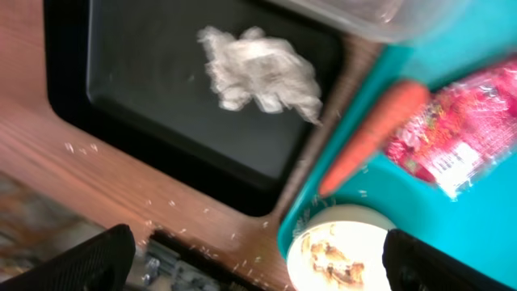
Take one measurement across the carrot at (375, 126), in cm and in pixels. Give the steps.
Real size: about 10.6 cm
Endpoints: (325, 175), (419, 84)
Apparent size = sqrt((419 - 325)^2 + (175 - 84)^2) = 131 px
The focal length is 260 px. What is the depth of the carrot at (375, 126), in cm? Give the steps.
Depth = focal length * real size / apparent size = 260 * 10.6 / 131 = 21.0 cm
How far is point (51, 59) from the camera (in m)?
0.279
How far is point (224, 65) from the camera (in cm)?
24.4
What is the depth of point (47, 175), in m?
0.397
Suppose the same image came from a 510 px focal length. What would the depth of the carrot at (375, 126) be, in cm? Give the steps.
Depth = focal length * real size / apparent size = 510 * 10.6 / 131 = 41.3 cm
